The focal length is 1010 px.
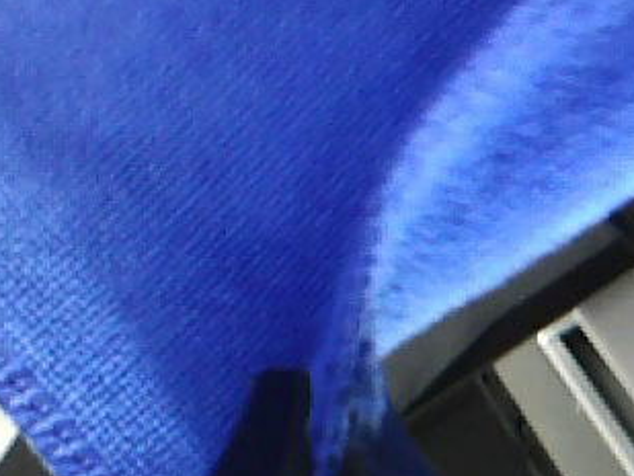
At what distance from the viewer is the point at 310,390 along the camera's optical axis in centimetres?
11.0

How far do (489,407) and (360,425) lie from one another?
235 mm

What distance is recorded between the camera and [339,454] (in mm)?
98

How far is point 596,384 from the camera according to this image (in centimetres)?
34.8

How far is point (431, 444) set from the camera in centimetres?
32.6

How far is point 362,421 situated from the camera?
0.338ft

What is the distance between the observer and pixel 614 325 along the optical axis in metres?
0.339

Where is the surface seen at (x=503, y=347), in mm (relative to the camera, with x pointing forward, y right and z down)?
(335, 61, 36)

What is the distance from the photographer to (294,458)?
0.314ft

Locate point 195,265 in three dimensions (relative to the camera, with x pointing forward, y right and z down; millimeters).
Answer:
(128, -15, 3)

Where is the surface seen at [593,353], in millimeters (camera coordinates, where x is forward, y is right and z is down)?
(348, 94, 39)

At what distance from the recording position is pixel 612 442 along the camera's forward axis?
1.116 ft

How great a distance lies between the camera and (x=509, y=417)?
1.093ft
